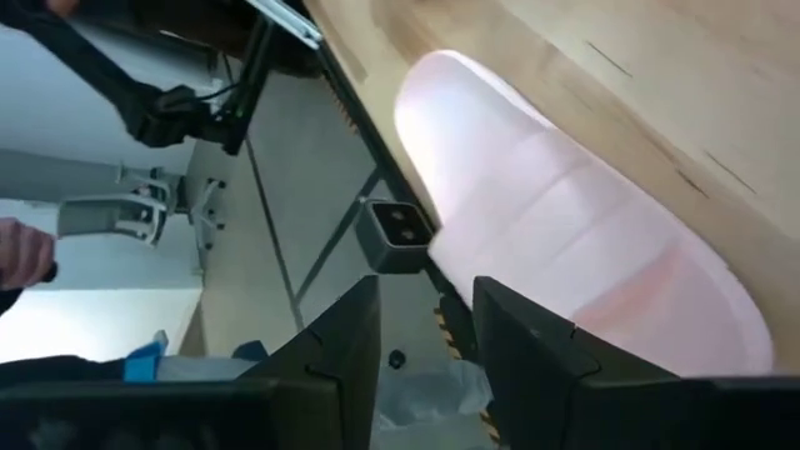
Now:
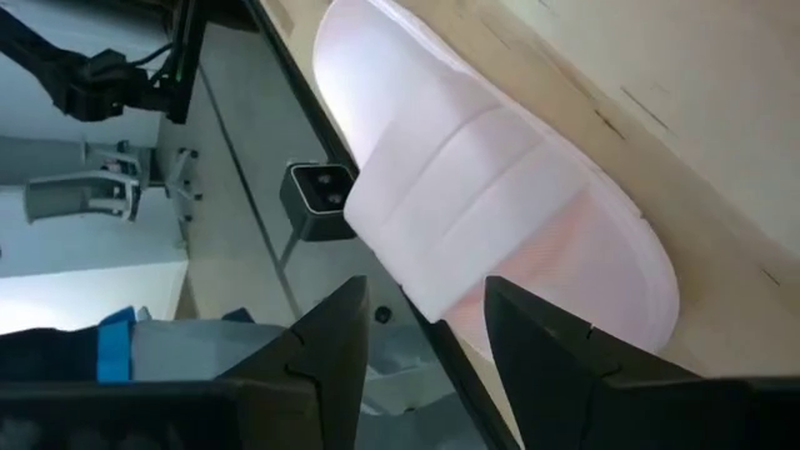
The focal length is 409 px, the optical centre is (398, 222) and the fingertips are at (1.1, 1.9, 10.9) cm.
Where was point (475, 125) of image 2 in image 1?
[571, 179]
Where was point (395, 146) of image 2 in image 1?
[490, 192]
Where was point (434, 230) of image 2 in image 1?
[525, 270]
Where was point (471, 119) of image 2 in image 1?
[567, 173]
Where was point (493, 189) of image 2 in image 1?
[586, 237]
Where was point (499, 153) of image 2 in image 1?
[593, 205]
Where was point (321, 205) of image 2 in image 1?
[398, 240]
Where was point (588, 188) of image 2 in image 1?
[678, 241]
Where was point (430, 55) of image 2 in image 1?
[521, 113]
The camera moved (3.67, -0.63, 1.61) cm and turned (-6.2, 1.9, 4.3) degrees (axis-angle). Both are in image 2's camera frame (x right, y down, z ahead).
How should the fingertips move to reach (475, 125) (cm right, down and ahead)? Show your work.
Match in image 1: (571, 179)
Lens distortion: small
Corrected for the turn = (571, 179) rotated by (6.2, -1.9, -4.3) degrees = (553, 122)
Shift in x = 553 - 475 = 78 px
Pixels from centre = 553 - 398 = 155 px
Depth = (focal length * move right - pixels from centre * move ahead) / shift = (409 * 3.67 - 155 * 1.61) / 78 = (1501.03 - 249.55) / 78 = 1251.48 / 78 = 16.0 cm
Right of the camera = (x - centre x) * depth / focal length = (475 - 398) * 16.0 / 409 = 3.0 cm
Down from the camera = (y - centre y) * depth / focal length = (125 - 222) * 16.0 / 409 = -3.8 cm
Offset = (right, down, depth) - fingertips = (3.0, -3.8, 16.0) - (1.1, 1.9, 10.9) = (1.9, -5.7, 5.1) cm
Between the fingers? no
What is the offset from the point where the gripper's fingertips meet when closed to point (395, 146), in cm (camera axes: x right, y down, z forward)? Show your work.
Match in image 1: (490, 192)
Lens distortion: small
Corrected for the turn = (490, 192) rotated by (6.2, -1.9, -4.3) degrees = (473, 141)
Shift in x = 473 - 395 = 78 px
Pixels from centre = 473 - 398 = 75 px
Depth = (focal length * move right - pixels from centre * move ahead) / shift = (409 * 3.67 - 75 * 1.61) / 78 = (1501.03 - 120.75) / 78 = 1380.28 / 78 = 17.7 cm
Right of the camera = (x - centre x) * depth / focal length = (395 - 398) * 17.7 / 409 = -0.1 cm
Down from the camera = (y - centre y) * depth / focal length = (146 - 222) * 17.7 / 409 = -3.3 cm
Offset = (right, down, depth) - fingertips = (-0.1, -3.3, 17.7) - (1.1, 1.9, 10.9) = (-1.2, -5.2, 6.8) cm
Between the fingers? no
